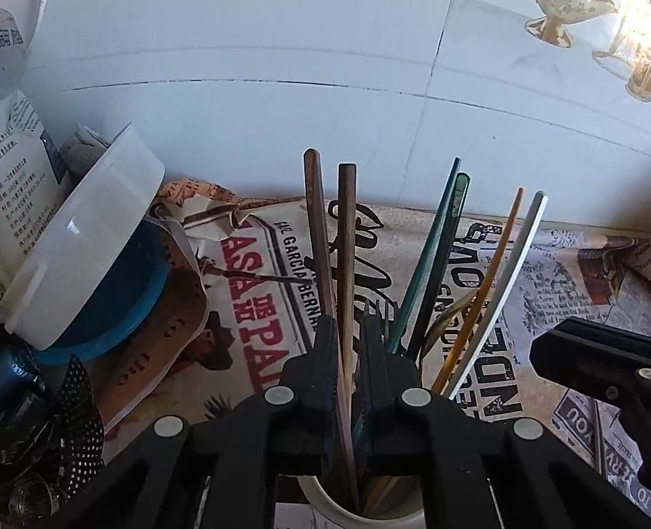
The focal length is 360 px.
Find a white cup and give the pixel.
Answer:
(369,515)

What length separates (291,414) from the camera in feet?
0.26

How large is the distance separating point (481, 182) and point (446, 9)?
187mm

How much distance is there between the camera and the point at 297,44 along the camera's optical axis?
0.797 feet

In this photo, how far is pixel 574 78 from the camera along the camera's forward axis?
0.25 metres

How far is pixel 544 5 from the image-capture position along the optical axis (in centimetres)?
19.8

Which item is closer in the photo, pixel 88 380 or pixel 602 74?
pixel 88 380

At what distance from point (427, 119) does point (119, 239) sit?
26.4 cm

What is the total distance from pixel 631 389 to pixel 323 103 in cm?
28.9

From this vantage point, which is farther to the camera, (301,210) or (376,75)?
(301,210)

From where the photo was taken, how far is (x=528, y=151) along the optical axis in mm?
314

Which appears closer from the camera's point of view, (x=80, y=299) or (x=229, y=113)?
(x=80, y=299)

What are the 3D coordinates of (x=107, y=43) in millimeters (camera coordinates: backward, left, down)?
(-223, 192, -181)

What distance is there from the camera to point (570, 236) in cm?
36.1

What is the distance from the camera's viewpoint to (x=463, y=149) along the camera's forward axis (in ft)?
1.04

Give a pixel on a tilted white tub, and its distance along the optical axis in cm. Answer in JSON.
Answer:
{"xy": [82, 257], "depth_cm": 17.2}

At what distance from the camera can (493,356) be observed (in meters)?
0.32

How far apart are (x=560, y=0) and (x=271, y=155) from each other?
302 mm

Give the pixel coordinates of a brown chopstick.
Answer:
(346, 240)

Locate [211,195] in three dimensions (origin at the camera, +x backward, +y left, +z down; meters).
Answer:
(-0.333, 0.111, -0.066)
